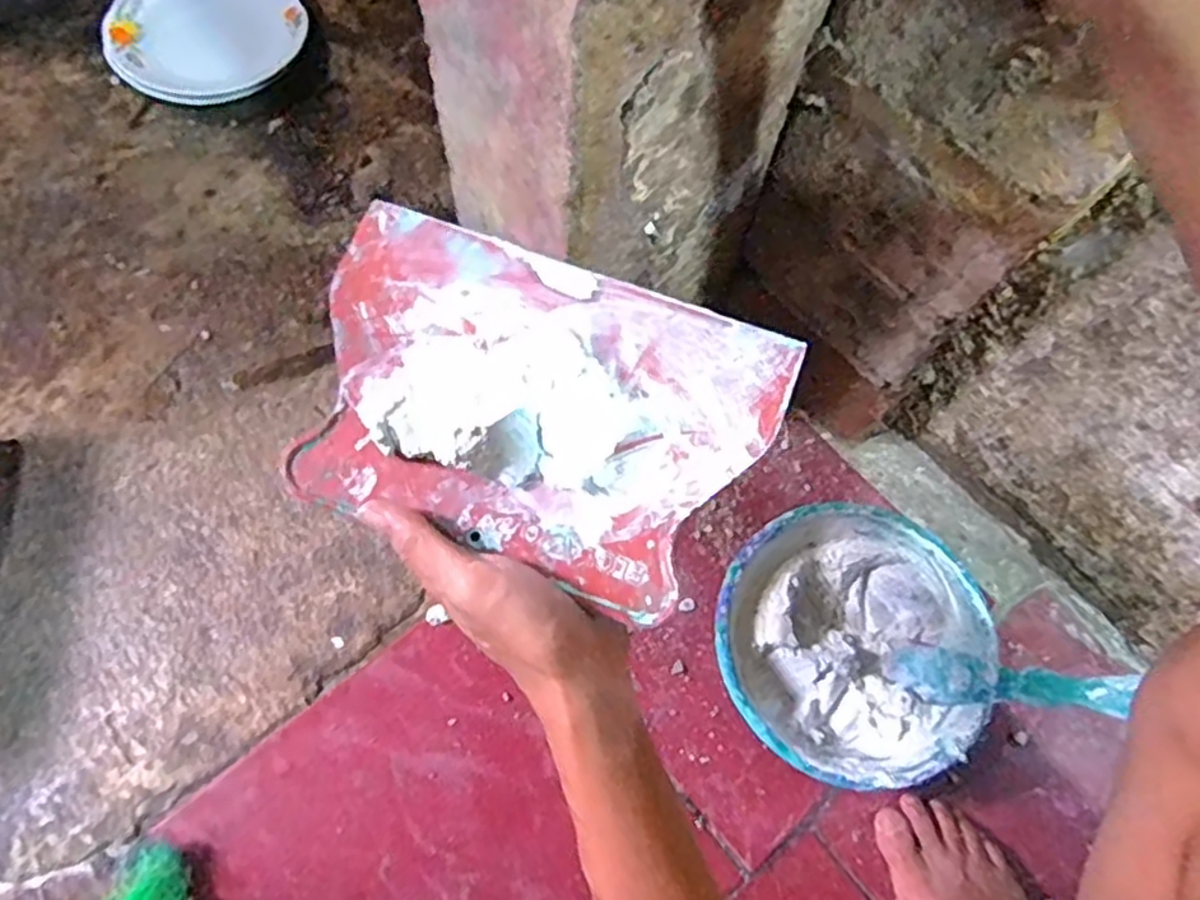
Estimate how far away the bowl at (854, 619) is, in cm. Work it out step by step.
Edges: (856, 503), (856, 791)
Real size ≈ 21.8 cm
Apparent size = 791 − 503 = 288 px
Focal length ≈ 770 px
Depth = focal length × real size ÷ apparent size = 770 × 21.8 ÷ 288 = 58.3 cm
